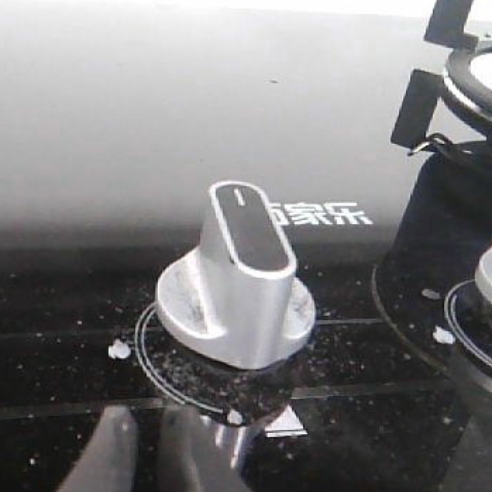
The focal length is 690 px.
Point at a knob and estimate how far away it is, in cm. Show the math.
Location: (233, 302)
Edge pixels: (207, 356), (279, 225)
Size in the image = sqrt((279 - 207)^2 + (356 - 225)^2) = 149 px
True size ≈ 3.9 cm
Depth = focal length * true size / size in the image = 690 * 3.9 / 149 = 18.1 cm
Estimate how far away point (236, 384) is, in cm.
18.7
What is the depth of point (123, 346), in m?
0.197
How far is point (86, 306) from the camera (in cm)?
21.1
